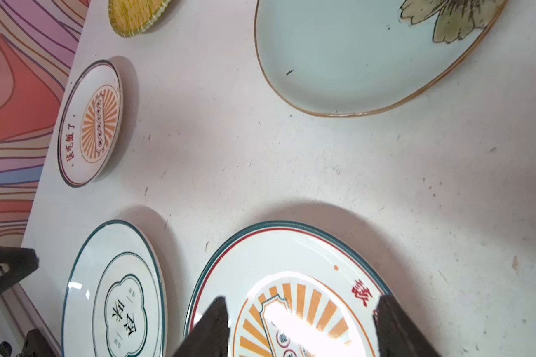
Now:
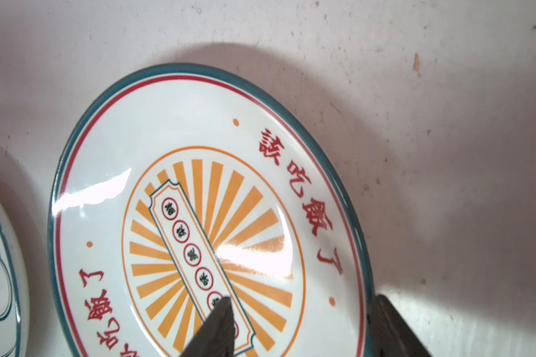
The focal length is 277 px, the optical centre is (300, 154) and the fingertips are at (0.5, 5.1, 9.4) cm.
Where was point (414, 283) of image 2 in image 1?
out of view
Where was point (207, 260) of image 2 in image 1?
out of view
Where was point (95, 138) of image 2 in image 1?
[233, 254]
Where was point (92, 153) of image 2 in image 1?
[227, 264]
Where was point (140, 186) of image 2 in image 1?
[255, 294]
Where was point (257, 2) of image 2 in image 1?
[385, 180]
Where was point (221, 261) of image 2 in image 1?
out of view
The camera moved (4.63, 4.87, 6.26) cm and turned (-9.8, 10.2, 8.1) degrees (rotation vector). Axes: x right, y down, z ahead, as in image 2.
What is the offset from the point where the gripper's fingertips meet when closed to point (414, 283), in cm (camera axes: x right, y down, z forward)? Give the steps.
Same point in image 1: out of view, so can't triangulate
Estimated depth ≈ 12.5 cm
Right of the camera ≈ 5.2 cm
Down from the camera ≈ 5.5 cm
From the fingertips = (right, down, depth) - fingertips = (5.2, 5.5, 12.5) - (0.5, 5.1, 9.4) = (4.7, 0.4, 3.1) cm
Would the fingertips close on that exact spot? no
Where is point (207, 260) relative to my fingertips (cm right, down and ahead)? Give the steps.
Same point in image 1: out of view, so can't triangulate
Estimated depth ≈ 15.6 cm
Right of the camera ≈ -5.2 cm
Down from the camera ≈ 5.6 cm
From the fingertips = (right, down, depth) - fingertips = (-5.2, 5.6, 15.6) - (0.5, 5.1, 9.4) = (-5.7, 0.5, 6.2) cm
Would the fingertips close on that exact spot? no
